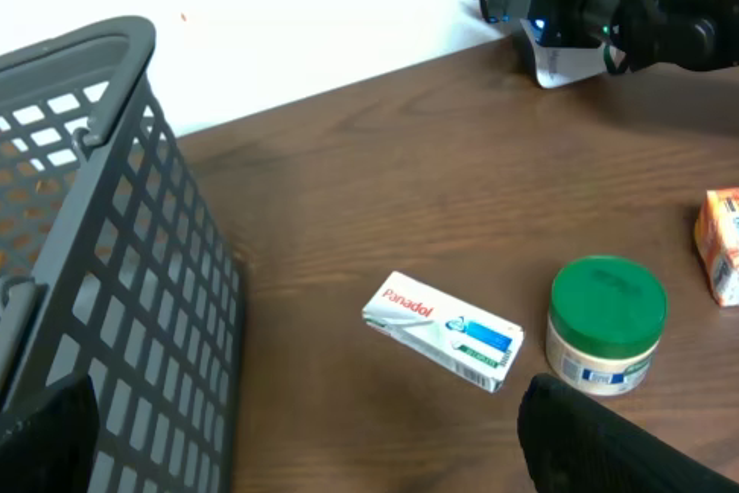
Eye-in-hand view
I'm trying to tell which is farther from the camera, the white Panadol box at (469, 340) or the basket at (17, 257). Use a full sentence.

Between the white Panadol box at (469, 340) and the basket at (17, 257), the greater distance from the camera belongs to the basket.

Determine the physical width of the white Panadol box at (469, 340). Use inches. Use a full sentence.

To fit around the white Panadol box at (469, 340), the fingers should spread 2.1 inches.

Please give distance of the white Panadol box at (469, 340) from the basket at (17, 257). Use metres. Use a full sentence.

The vector from the white Panadol box at (469, 340) to the basket at (17, 257) has a length of 0.428 metres.

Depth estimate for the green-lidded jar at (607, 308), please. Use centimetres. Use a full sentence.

From the viewpoint of this photo, the green-lidded jar at (607, 308) is 30.7 centimetres away.

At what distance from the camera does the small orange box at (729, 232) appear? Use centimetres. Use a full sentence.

The z-distance from the camera to the small orange box at (729, 232) is 35.0 centimetres.

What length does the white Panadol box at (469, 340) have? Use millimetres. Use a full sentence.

Along its longest axis, the white Panadol box at (469, 340) measures 121 millimetres.

